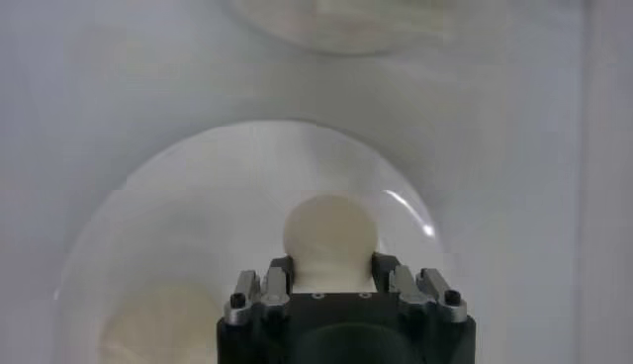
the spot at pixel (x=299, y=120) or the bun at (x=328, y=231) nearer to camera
the bun at (x=328, y=231)
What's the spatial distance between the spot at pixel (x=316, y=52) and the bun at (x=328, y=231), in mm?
175 millimeters
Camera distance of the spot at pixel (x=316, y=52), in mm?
307 millimeters
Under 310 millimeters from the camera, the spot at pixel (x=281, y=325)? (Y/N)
Y
